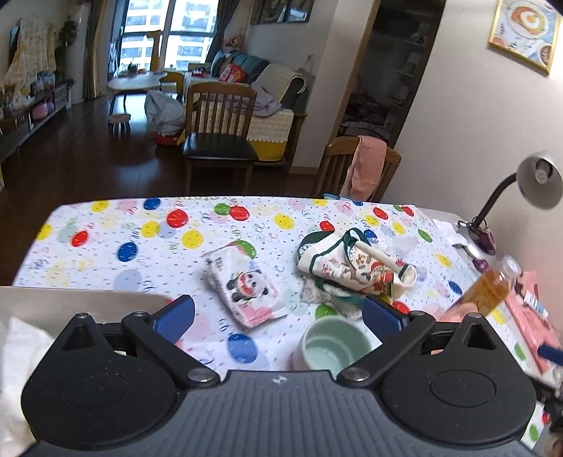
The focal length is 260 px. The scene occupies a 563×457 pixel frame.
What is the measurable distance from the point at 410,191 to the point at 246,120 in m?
1.117

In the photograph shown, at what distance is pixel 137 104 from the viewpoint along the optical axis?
310.2cm

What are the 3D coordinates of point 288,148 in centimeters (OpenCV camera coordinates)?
(7.5, -69.8, 205.8)

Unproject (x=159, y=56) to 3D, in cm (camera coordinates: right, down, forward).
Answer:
(-198.1, -296.1, 330.0)

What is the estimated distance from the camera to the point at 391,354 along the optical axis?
65 millimetres

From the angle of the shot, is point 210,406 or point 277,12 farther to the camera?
point 277,12

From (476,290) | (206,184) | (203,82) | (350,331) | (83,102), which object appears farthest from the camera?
(83,102)

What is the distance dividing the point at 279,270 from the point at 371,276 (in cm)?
15.3

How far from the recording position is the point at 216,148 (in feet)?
4.718

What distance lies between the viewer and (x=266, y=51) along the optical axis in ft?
8.645

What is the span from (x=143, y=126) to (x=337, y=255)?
294.6 centimetres

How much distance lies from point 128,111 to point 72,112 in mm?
1030

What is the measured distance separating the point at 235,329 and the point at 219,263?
0.096 metres

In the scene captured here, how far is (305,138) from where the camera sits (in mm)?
2086

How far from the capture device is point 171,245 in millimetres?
422

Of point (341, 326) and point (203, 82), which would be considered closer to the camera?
point (341, 326)

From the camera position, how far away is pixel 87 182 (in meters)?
1.614

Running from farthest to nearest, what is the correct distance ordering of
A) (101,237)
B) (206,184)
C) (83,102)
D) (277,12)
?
1. (83,102)
2. (277,12)
3. (206,184)
4. (101,237)

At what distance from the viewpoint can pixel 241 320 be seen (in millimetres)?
329

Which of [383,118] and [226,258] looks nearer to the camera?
[226,258]

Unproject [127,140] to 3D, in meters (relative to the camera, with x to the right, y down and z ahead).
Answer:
(-1.539, -0.963, 2.239)

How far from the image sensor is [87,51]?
257.2 centimetres

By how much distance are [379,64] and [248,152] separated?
321.1 centimetres
